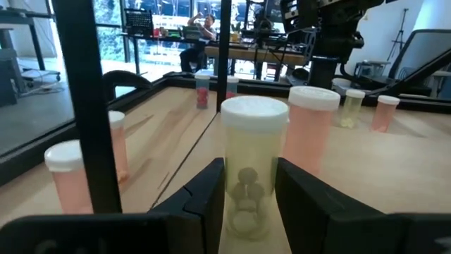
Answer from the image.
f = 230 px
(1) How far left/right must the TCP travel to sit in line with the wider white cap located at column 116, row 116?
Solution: 103 mm to the left.
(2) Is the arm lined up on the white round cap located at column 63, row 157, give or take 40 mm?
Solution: No.
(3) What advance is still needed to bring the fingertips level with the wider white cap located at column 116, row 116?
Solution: Around 85 mm.
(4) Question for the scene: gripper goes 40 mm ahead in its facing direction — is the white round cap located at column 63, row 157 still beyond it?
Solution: No.
